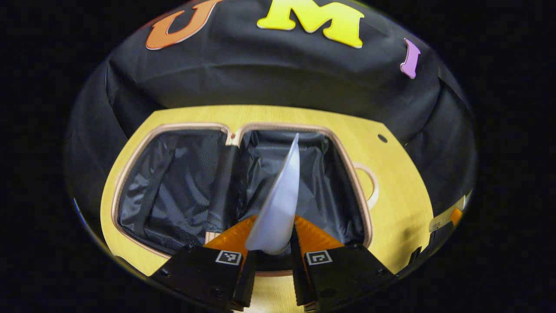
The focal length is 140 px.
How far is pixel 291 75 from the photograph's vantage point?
0.354m

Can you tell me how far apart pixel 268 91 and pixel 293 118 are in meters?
0.136

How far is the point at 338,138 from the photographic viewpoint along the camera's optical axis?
0.283 metres

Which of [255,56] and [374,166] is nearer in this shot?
[255,56]

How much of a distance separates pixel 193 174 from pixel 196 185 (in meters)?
0.026

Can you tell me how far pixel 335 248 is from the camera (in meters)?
0.066

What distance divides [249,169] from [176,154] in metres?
0.163

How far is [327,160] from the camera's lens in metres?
0.299

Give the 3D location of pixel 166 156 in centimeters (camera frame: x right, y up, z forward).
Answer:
(-23.7, 0.4, 22.3)

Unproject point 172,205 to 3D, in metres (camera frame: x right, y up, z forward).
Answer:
(-0.172, -0.088, 0.164)

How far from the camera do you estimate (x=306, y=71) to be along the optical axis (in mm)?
342

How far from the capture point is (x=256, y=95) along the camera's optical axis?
1.358 ft

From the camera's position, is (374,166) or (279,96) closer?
(374,166)

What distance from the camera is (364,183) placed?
0.306 meters

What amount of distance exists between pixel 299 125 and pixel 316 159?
98 millimetres

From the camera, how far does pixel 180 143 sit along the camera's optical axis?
24.5 cm

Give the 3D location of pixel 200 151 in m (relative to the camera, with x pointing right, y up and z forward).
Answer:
(-0.148, 0.014, 0.234)

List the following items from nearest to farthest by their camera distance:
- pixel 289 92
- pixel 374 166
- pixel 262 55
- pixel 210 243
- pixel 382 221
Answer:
1. pixel 210 243
2. pixel 382 221
3. pixel 262 55
4. pixel 374 166
5. pixel 289 92

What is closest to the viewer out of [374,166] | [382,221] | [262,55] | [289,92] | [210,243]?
[210,243]

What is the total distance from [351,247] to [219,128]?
11.90 inches

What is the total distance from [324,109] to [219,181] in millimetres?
476

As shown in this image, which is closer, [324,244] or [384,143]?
[324,244]

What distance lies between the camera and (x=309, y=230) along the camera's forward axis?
10.4 centimetres
